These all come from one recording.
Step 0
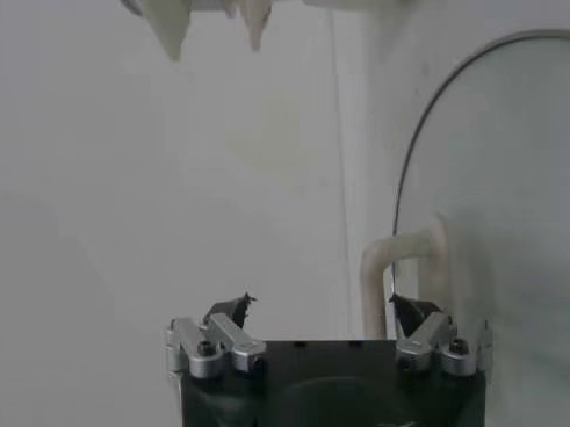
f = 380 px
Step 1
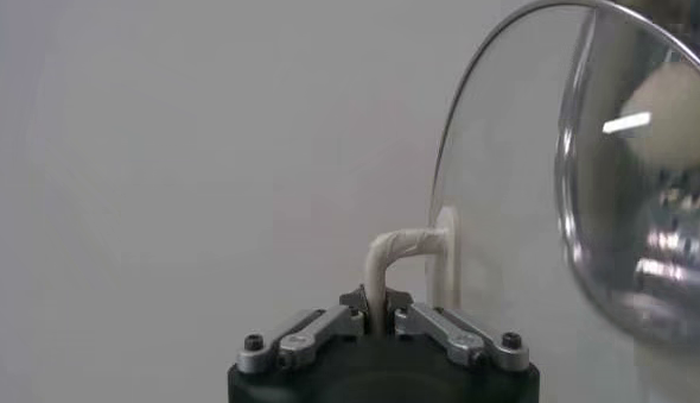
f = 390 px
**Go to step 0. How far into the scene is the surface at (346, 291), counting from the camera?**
approx. 571 mm

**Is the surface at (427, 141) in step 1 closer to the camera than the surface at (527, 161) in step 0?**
no

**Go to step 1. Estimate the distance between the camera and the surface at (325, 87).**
approx. 565 mm

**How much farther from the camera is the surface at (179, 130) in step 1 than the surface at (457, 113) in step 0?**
344 mm

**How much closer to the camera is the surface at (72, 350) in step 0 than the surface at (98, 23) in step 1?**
82 mm

